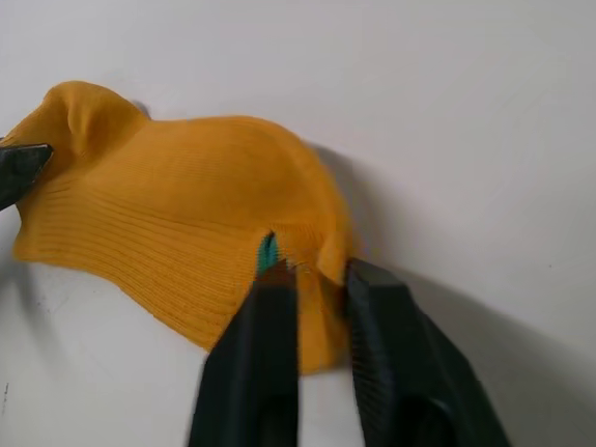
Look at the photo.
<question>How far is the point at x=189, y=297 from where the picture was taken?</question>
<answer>about 6 in</answer>
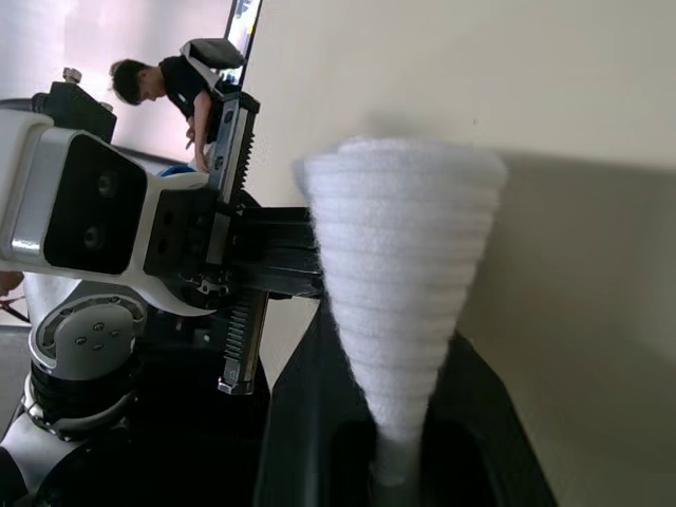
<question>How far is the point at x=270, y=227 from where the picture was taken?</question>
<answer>about 6 in</answer>
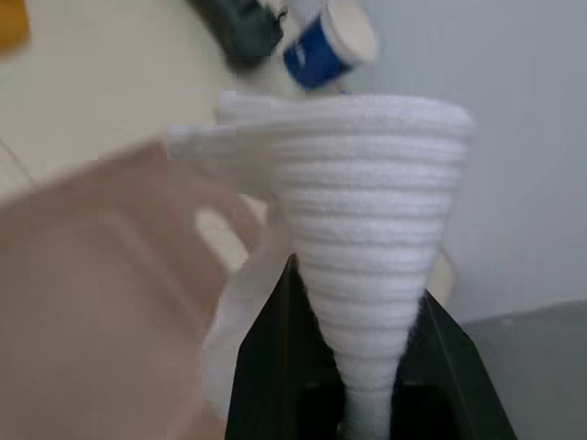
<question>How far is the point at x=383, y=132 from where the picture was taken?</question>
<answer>about 2 in</answer>
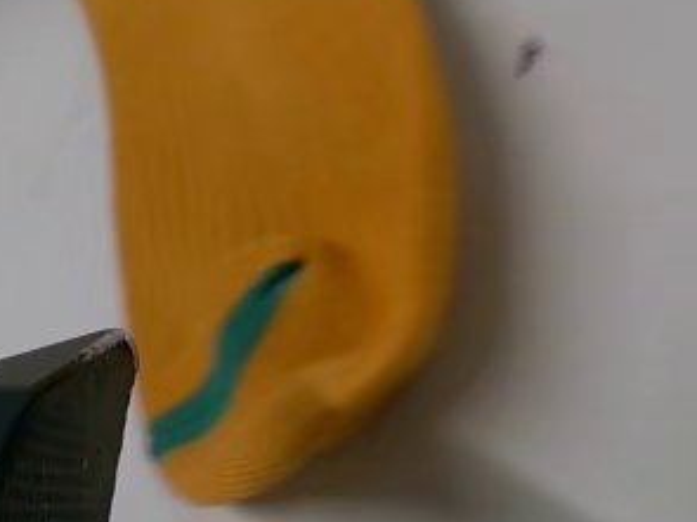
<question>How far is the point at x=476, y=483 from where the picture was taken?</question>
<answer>about 5 in</answer>
